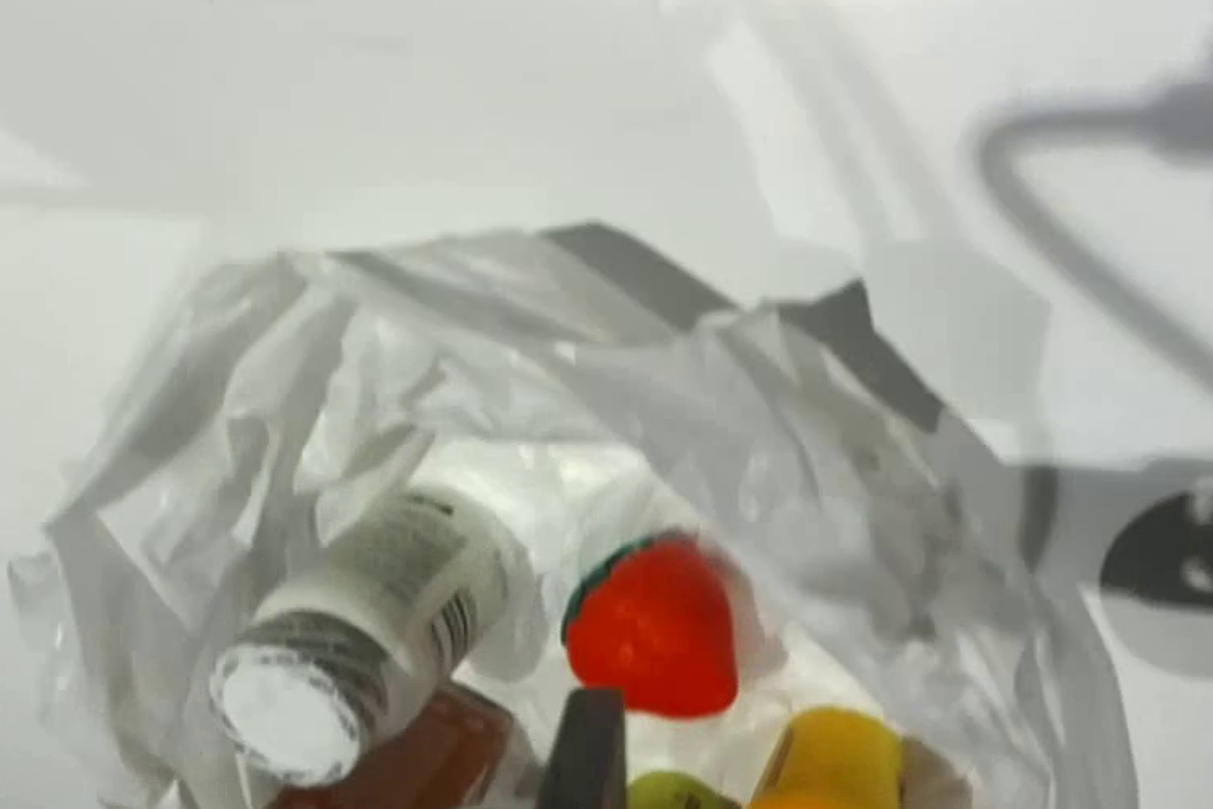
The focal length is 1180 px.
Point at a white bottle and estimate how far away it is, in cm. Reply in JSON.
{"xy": [361, 635], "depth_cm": 27.6}
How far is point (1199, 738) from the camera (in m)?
0.314
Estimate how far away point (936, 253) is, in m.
0.270
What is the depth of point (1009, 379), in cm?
28.0
